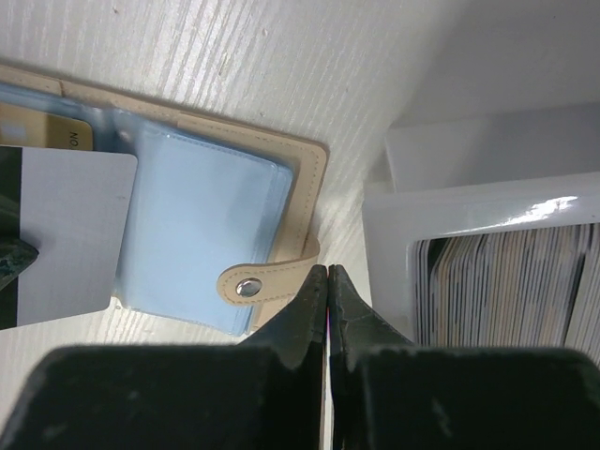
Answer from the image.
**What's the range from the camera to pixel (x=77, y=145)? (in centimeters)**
16.4

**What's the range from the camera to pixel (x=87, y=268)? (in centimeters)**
18.3

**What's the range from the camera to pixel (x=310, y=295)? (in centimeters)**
10.8

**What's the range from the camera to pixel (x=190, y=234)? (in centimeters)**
18.5

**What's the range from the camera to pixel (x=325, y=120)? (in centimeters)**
15.4

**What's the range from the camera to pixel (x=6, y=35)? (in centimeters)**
15.0

